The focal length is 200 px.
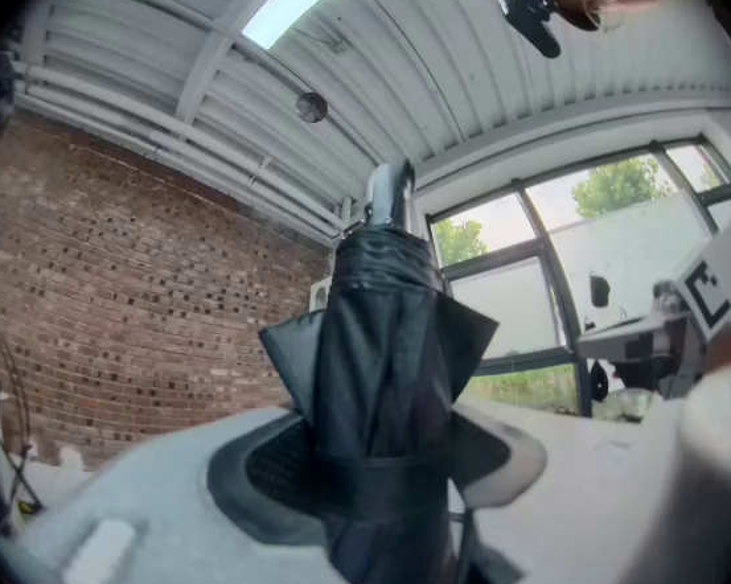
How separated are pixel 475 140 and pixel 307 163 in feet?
4.818

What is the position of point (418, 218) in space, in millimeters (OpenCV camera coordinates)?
(454, -639, 1640)

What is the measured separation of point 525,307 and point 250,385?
205.8 cm

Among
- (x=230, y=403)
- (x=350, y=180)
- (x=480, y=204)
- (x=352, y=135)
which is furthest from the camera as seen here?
(x=350, y=180)

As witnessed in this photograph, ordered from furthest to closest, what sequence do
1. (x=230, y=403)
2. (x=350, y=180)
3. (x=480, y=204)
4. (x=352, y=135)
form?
(x=350, y=180)
(x=480, y=204)
(x=352, y=135)
(x=230, y=403)

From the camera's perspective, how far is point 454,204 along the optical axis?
1.706 metres

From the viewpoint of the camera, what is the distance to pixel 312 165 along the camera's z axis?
166.7cm

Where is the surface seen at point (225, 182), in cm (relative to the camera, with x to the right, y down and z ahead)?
(-108.1, -85.1, 126.0)

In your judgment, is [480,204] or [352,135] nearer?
[352,135]

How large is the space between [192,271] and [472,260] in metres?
2.057

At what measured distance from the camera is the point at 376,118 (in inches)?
48.48

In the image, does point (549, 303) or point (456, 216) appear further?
point (456, 216)

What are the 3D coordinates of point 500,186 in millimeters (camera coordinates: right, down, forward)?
(1196, -955, 1464)

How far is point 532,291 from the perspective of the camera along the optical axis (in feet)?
3.895

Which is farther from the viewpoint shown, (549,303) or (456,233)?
(456,233)

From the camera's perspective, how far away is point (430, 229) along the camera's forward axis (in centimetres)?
179.1

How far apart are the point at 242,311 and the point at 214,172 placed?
108.3cm

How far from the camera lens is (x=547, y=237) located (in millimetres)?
1137

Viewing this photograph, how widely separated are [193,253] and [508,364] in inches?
89.82

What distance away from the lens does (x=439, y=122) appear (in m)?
1.254

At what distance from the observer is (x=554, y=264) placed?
1.082 metres

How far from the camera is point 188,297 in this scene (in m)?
1.056

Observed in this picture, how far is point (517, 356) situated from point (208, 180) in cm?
261.8
